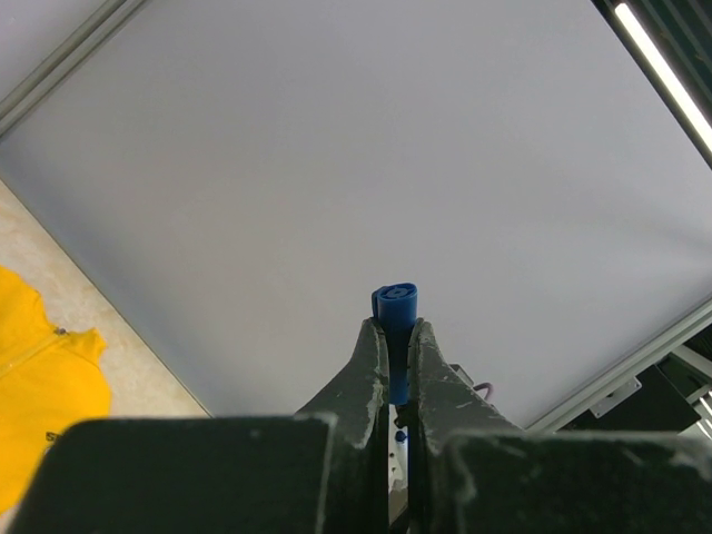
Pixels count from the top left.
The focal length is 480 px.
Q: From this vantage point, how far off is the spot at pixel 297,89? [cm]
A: That's 82.7 centimetres.
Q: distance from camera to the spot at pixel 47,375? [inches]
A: About 23.1 inches.
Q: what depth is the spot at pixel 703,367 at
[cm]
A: Roughly 449.9 centimetres from the viewpoint.
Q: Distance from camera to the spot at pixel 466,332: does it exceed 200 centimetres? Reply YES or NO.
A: NO
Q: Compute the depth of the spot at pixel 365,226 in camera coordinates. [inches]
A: Somewhere near 33.4 inches.
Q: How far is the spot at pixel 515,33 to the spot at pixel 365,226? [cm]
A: I get 40.6 centimetres.
